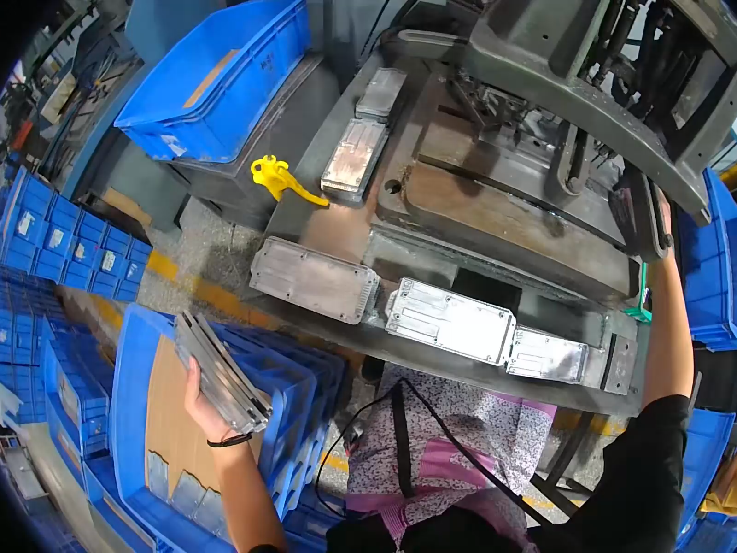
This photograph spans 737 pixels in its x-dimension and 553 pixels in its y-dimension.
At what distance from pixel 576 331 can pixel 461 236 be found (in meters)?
0.314

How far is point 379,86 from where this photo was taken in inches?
18.92

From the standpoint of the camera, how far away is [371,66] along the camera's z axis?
1.609 ft

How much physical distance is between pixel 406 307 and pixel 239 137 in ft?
1.828

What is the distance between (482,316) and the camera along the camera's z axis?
12.67 inches

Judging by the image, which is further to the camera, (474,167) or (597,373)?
(597,373)

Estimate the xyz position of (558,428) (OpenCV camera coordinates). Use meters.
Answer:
(0.858, 0.704, 0.947)

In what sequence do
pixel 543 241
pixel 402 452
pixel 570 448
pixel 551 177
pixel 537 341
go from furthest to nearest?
pixel 570 448 > pixel 402 452 > pixel 537 341 > pixel 543 241 > pixel 551 177

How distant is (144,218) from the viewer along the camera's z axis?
99.4cm

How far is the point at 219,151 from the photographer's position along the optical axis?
549 millimetres

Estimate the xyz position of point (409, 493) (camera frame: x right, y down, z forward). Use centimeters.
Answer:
(5.9, 35.3, 35.7)

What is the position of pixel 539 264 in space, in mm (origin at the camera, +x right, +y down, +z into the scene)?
(235, -17, 340)

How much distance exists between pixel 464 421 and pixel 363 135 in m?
0.598

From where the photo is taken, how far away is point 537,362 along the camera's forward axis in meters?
0.356

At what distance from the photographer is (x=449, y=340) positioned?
0.317 meters

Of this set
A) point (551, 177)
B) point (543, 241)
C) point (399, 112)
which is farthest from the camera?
point (399, 112)

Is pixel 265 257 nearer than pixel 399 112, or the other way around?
pixel 265 257

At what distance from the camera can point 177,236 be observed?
1.326 m

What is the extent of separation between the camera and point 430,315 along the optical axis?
32.6 centimetres

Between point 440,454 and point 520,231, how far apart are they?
41.8 cm

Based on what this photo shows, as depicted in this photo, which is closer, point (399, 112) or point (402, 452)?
point (402, 452)

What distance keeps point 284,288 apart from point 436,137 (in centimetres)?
29.2

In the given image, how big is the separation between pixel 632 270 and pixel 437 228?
0.330 m
